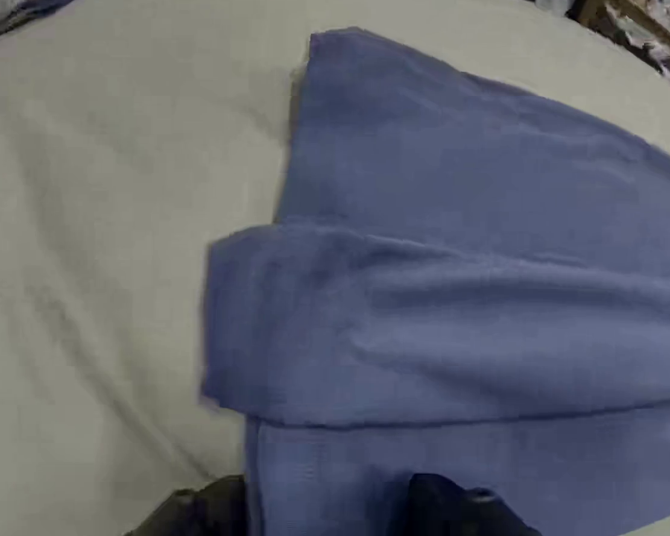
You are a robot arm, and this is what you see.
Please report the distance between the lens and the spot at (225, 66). 21.1 cm
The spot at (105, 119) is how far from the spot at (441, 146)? 20.4 cm
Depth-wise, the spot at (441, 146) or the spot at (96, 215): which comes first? The spot at (96, 215)
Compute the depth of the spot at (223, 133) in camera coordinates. 16.8 cm
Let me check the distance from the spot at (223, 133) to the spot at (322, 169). 5.7 cm
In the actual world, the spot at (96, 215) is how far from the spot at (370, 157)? 13.8 cm
